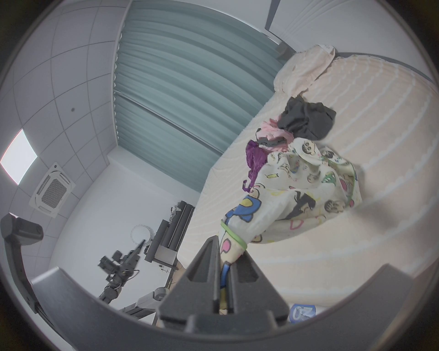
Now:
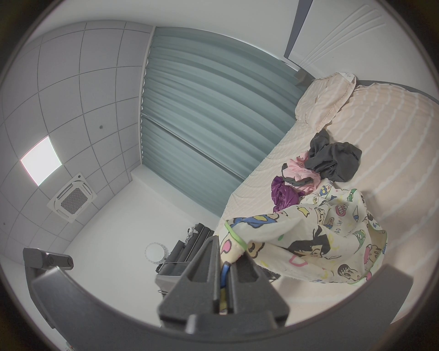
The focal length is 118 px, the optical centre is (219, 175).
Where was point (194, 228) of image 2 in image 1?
[177, 206]
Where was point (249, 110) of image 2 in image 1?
[227, 81]
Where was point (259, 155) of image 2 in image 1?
[237, 127]
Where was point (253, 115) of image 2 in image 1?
[231, 86]
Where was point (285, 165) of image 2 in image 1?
[260, 129]
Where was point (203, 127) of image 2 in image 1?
[180, 100]
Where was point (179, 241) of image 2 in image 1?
[163, 221]
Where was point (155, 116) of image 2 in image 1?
[129, 92]
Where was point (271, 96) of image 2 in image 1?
[250, 68]
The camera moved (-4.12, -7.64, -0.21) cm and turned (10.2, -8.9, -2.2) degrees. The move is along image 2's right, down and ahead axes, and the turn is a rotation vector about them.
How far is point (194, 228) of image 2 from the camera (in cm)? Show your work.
In image 1: (177, 206)
Lens distortion: small
Without the rotation = (177, 206) rotated by (-10.2, 8.9, 2.2) degrees = (193, 227)
Shift in x = 193 − 194 = -1 px, too small to triangulate
Depth ≈ 277.4 cm
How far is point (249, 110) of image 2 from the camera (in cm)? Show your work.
In image 1: (227, 81)
Lens distortion: too large to triangulate
Depth ≈ 138.4 cm
